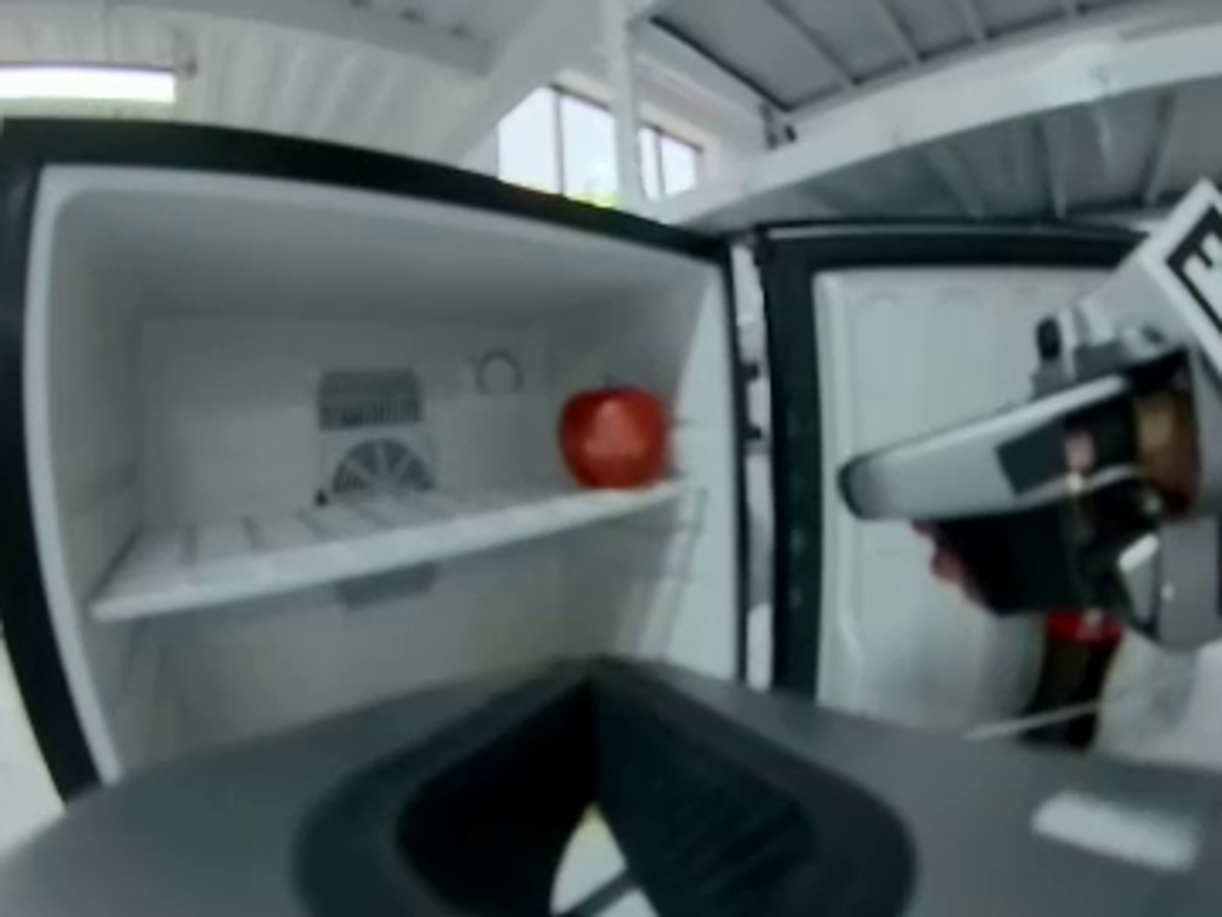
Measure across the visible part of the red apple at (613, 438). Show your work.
Physical size ≈ 7.4 cm
Endpoints: (558, 438), (670, 438)
Apparent size = 670 - 558 = 112 px
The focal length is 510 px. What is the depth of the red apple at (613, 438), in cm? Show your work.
Depth = focal length · physical size / apparent size = 510 · 7.4 / 112 = 33.7 cm
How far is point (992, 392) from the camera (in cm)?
30.4
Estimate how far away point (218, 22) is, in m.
1.455
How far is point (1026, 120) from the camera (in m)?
0.399
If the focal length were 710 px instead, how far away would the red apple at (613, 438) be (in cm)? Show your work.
Depth = focal length · physical size / apparent size = 710 · 7.4 / 112 = 46.9 cm
